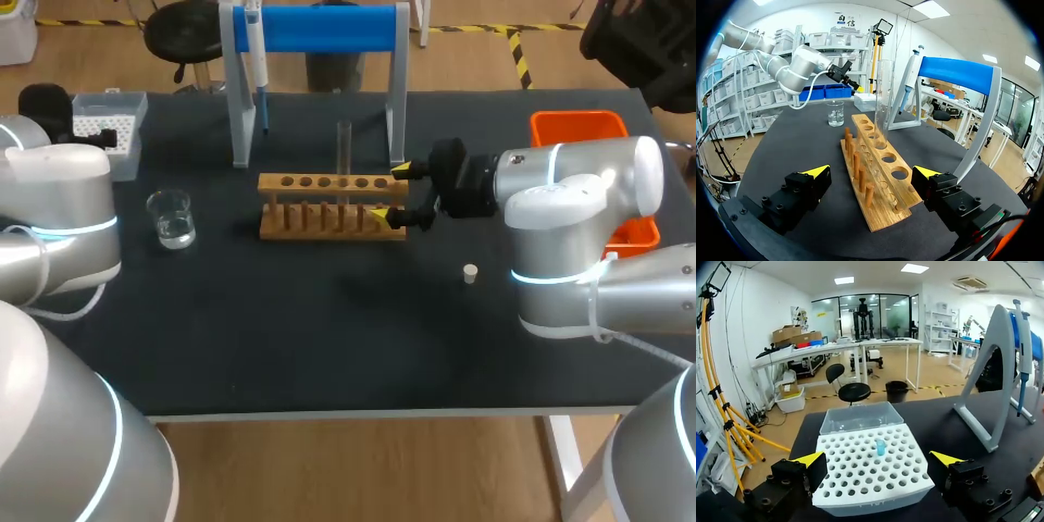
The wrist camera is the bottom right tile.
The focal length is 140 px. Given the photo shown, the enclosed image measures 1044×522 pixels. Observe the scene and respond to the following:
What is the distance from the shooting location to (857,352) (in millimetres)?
1609

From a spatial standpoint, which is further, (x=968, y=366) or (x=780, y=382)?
(x=968, y=366)

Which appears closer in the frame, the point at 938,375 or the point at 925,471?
the point at 925,471

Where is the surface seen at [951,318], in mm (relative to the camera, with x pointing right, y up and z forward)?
(2747, 2599, 3746)

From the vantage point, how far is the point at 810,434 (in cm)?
27.7

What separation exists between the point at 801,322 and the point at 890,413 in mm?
4567

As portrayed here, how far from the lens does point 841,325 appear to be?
16.764 ft

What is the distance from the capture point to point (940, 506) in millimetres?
124

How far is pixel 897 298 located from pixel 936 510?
612.2 centimetres

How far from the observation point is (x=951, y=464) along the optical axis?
0.066 metres

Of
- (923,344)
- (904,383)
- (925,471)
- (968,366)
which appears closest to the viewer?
(925,471)

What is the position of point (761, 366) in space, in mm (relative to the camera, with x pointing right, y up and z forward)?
(-1455, 359, 1438)

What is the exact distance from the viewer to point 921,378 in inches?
94.33

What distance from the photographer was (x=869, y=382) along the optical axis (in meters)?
2.398

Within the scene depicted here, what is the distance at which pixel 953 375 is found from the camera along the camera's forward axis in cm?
253.2

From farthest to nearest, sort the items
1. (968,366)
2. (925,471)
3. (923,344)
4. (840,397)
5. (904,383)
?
(923,344) → (968,366) → (904,383) → (840,397) → (925,471)

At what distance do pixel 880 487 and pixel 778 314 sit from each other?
3.656 metres

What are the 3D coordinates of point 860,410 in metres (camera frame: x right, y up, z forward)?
(-0.021, -0.040, 0.292)

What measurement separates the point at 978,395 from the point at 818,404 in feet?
6.011

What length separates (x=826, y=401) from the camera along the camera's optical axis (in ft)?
6.241

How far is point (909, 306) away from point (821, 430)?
6099 mm

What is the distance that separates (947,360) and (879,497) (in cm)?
412.4

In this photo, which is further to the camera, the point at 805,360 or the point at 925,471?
the point at 805,360
